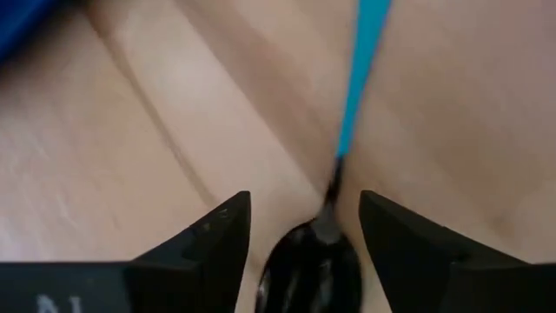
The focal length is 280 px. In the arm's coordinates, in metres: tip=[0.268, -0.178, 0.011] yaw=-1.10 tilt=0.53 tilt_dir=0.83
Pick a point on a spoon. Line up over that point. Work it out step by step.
Spoon: at (334, 200)
Spot straight below the gripper: (310, 207)
Offset right in the picture ≈ 0.011 m
Offset up in the picture ≈ 0.004 m
Picture right, in the arm's axes = (cos(yaw), sin(yaw)) = (cos(-1.10), sin(-1.10)) = (0.454, -0.891)
Picture up, in the arm's axes = (-sin(yaw), cos(yaw)) = (0.891, 0.454)
Move = offset right · picture right + offset up · picture up = 0.011 · (0.454, -0.891) + 0.004 · (0.891, 0.454) = (0.009, -0.008) m
New position = tip + move = (0.268, -0.178) + (0.009, -0.008) = (0.277, -0.186) m
Distance to move = √(0.009² + (-0.008)²) = 0.012 m
Lined up before the move (within 0.02 m)? 0.012 < 0.02, so yes
